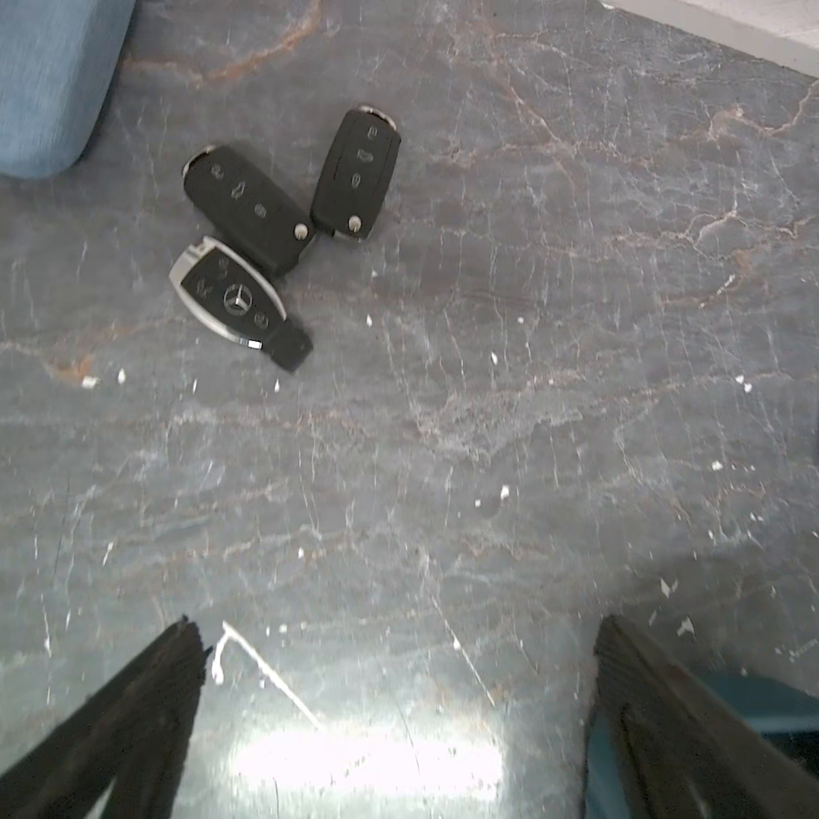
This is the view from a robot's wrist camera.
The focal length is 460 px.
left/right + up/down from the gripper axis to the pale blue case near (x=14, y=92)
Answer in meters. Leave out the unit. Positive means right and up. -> -0.163, 0.106
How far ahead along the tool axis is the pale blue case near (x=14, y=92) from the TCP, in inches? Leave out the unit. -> 6.5
